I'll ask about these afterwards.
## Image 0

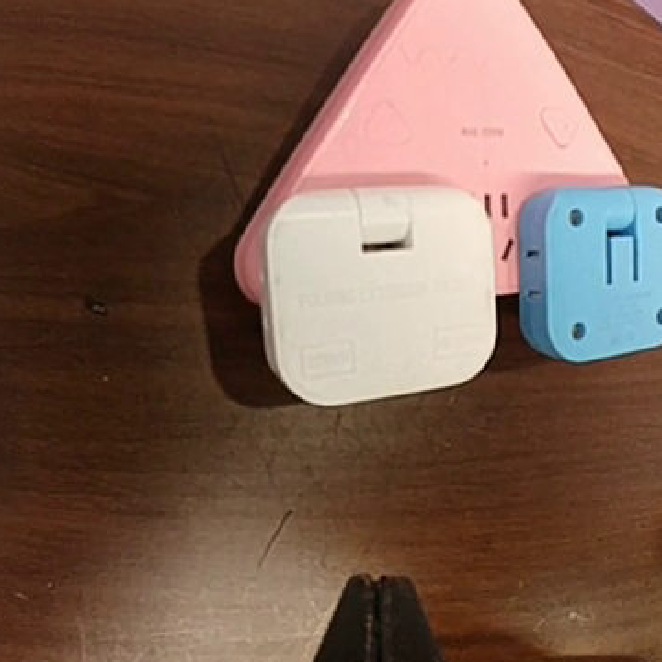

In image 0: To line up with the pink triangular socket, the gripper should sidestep right.
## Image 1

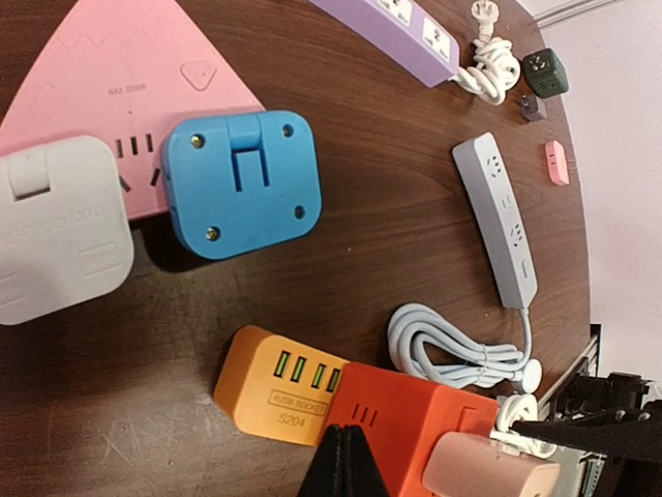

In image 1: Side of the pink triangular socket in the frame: left.
